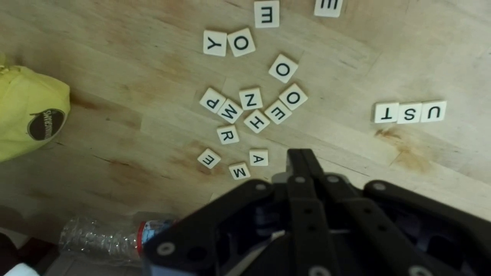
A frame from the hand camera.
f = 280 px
How wide does the hand have to open to take the letters in cm? 1.9 cm
Distance of the pouch at pixel (x=32, y=109) relative to the letters at pixel (x=257, y=121) in cm? 19.1 cm
